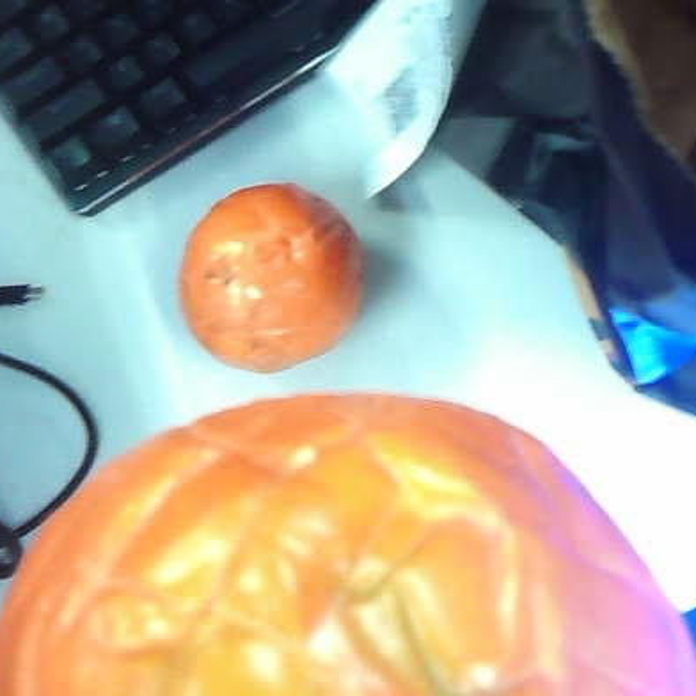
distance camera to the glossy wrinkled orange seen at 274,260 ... 310 mm
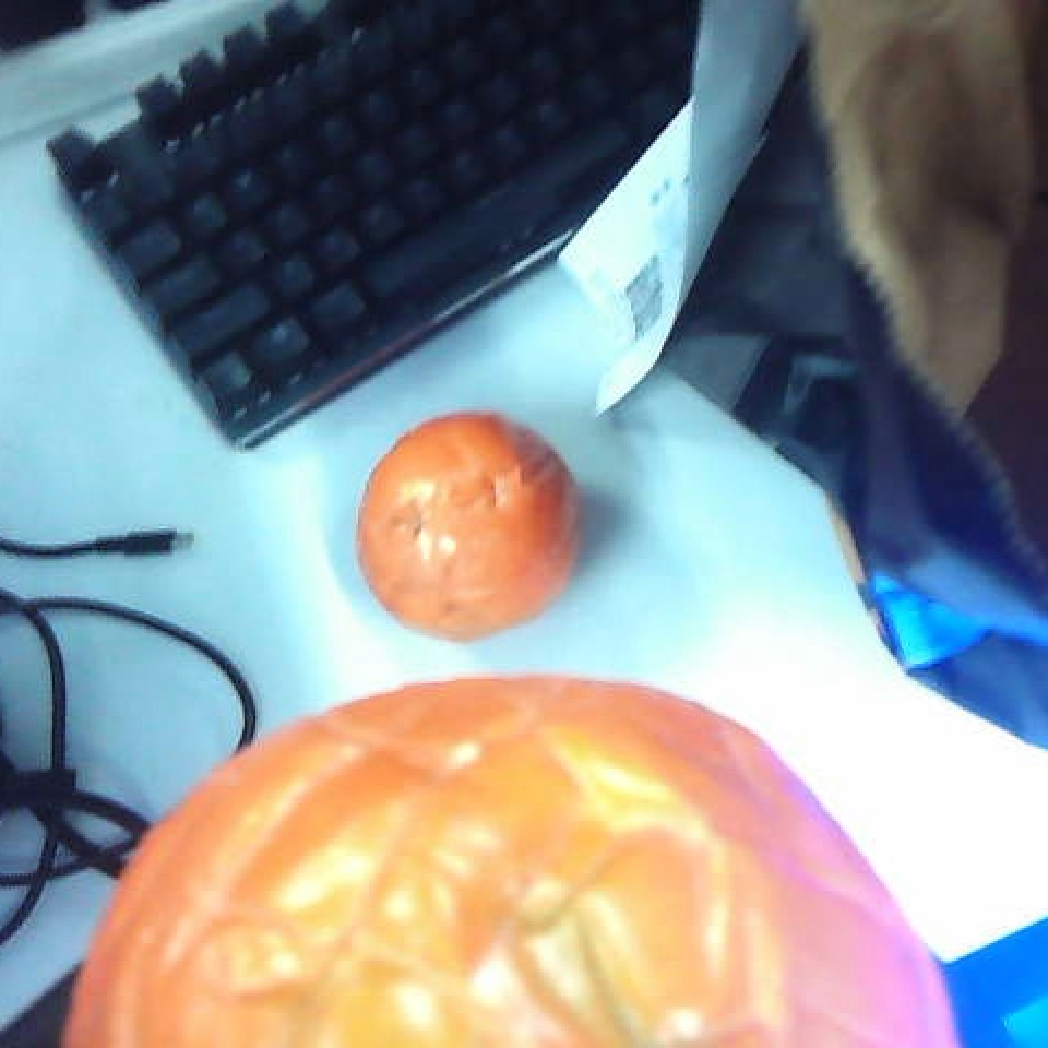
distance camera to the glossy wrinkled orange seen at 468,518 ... 311 mm
